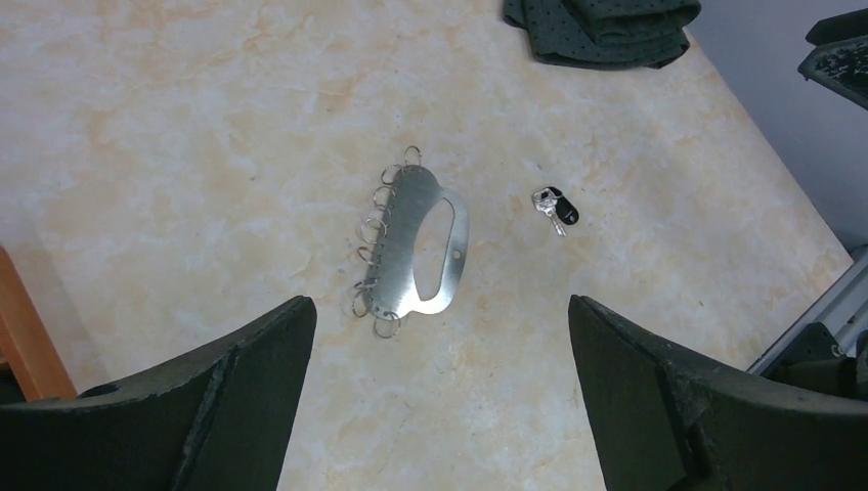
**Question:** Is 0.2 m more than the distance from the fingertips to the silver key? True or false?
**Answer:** False

